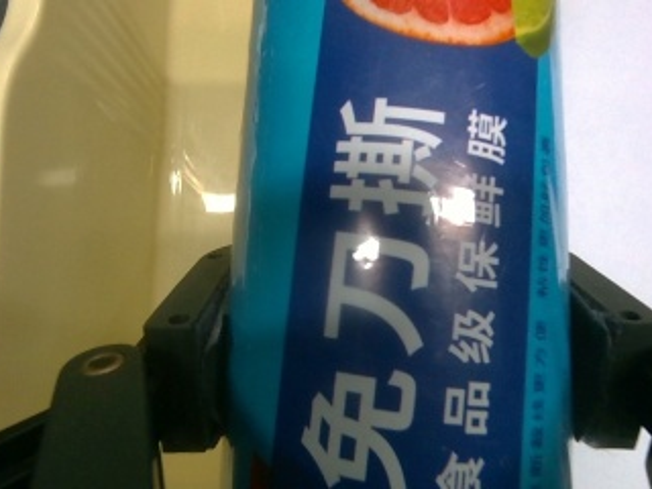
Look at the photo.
Q1. What is the distance between the camera and the tube at (x=402, y=267) in cm? Just the number.
A1. 6.2

Q2. In terms of distance from the camera, does the spot at (x=388, y=235) exceed the spot at (x=72, y=212)? Yes or no?
A2. no

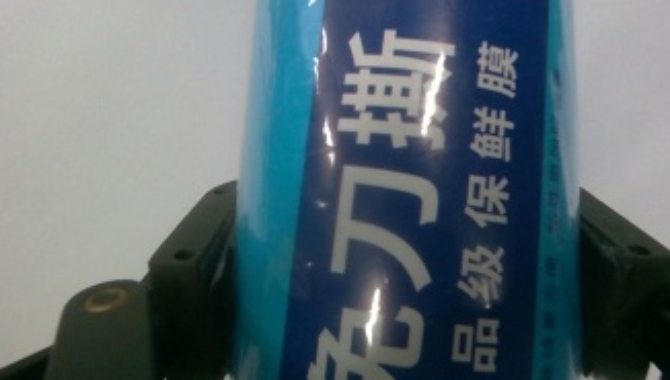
Q3. What is the distance between the camera and the tube at (x=405, y=138) in cm? Just the number.
A3. 6.2

Q4. In terms of distance from the camera, does the spot at (x=631, y=294) exceed the spot at (x=89, y=185)? Yes or no?
A4. no

